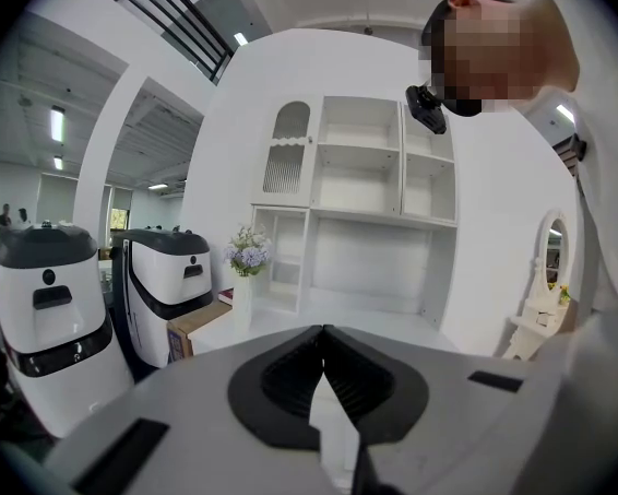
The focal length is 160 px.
How far is pixel (214, 264) from me, looking through this camera? Round it.
125cm.

How far away from the viewer does pixel (273, 103) sit? Round it.
74cm.

Compute the depth of pixel (448, 246) in camera coordinates. Round it.
65cm.

Which lies at a shorter distance from the camera: pixel (188, 157) or pixel (391, 202)?
Pixel (391, 202).

If I drew a straight line from pixel (273, 103) to pixel (306, 95), how long would it be? Round it.
19cm.

From the camera, how far is pixel (296, 148)? Round it.
71cm.

What's the depth of pixel (306, 95) in this frame? Round it.
69cm.

What's the straight distance from pixel (188, 157) over to pixel (391, 202)? Round it.
376cm.

